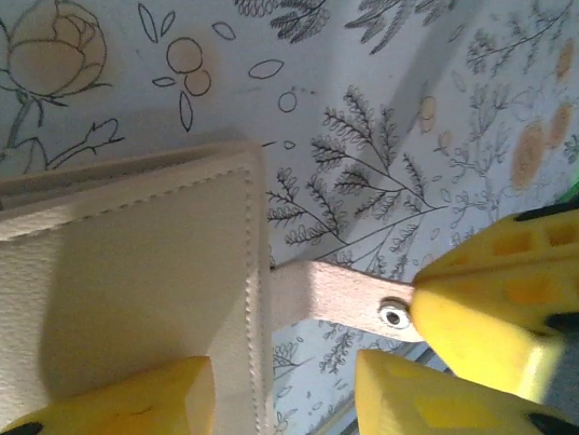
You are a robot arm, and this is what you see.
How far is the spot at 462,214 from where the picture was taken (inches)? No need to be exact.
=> about 8 in
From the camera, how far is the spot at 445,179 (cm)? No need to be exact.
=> about 18 cm
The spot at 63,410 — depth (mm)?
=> about 66 mm
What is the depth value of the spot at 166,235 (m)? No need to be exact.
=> about 0.08 m
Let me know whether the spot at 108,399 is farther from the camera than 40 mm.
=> yes
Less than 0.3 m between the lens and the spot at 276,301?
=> yes
